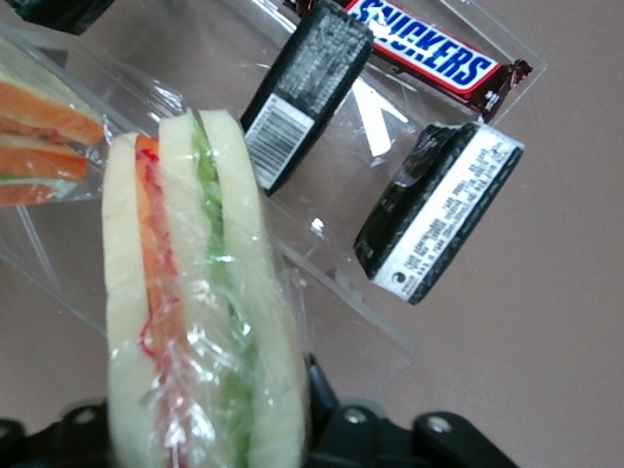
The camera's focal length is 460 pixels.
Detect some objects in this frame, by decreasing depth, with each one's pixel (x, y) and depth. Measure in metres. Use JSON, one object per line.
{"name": "black package", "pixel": [451, 175], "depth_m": 0.174}
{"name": "black package", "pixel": [328, 50], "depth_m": 0.168}

